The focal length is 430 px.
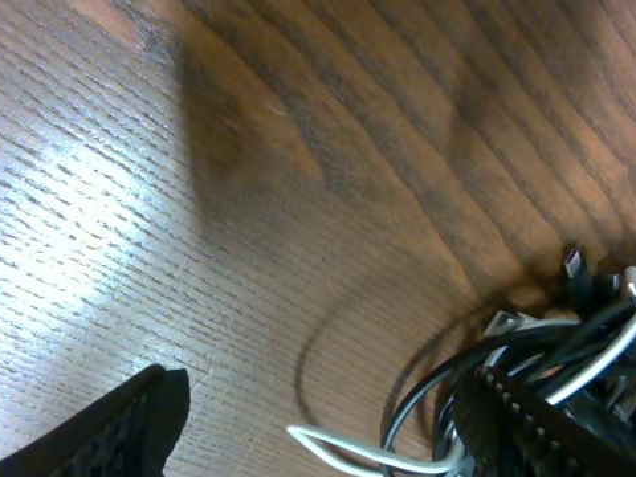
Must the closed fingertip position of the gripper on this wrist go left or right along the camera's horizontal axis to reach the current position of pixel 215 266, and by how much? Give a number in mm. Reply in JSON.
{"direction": "left", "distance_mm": 33}

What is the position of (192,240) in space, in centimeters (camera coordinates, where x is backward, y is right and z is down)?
(-13.3, -3.8, 0.1)

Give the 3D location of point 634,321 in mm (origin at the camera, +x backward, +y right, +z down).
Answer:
(-150, 113, 30)

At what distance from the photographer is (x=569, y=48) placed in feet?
0.43

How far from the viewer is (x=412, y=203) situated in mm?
142

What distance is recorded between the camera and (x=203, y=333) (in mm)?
147

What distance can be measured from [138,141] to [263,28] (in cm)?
4.5

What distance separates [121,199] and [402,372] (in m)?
0.12

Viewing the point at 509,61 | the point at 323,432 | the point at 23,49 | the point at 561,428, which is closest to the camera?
the point at 561,428

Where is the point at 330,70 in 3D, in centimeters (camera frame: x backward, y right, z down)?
(-12.0, 0.4, -4.7)

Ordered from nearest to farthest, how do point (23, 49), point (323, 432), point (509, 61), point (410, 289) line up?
point (23, 49) → point (509, 61) → point (410, 289) → point (323, 432)

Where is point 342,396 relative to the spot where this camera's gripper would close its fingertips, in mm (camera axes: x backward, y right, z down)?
(-77, 9, 30)

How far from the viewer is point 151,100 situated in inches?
4.50

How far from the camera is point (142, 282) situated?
0.444 ft

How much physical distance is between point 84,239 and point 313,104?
0.08 metres

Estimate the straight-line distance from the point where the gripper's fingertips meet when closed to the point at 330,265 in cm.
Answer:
5.7

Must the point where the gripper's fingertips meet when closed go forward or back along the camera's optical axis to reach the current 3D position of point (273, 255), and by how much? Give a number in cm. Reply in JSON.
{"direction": "forward", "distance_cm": 4.5}

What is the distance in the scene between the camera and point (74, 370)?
0.14 metres

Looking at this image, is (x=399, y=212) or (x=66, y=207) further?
(x=399, y=212)

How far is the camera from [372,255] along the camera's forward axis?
0.483 ft

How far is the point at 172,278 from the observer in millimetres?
137

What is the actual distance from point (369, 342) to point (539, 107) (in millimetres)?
100

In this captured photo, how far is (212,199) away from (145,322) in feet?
0.16

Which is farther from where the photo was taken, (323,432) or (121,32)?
(323,432)

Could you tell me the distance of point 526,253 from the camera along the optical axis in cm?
16.0
